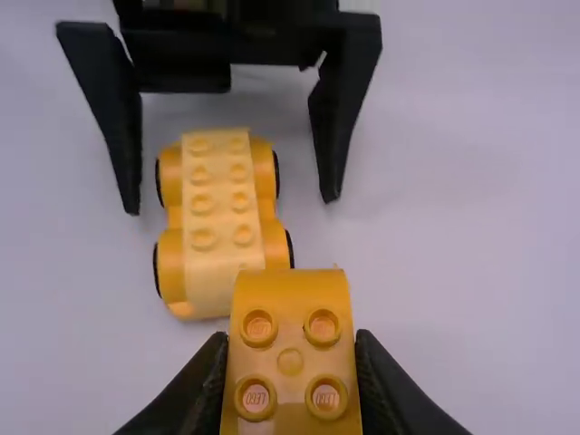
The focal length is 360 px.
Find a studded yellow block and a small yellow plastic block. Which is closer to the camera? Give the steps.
Studded yellow block: at (216, 176), depth ~ 16.0 cm
Small yellow plastic block: at (291, 375), depth ~ 8.6 cm
Comparison: 8.6 < 16.0
Closer to the camera: small yellow plastic block
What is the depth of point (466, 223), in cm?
20.9
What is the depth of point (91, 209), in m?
0.189
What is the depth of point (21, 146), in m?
0.203
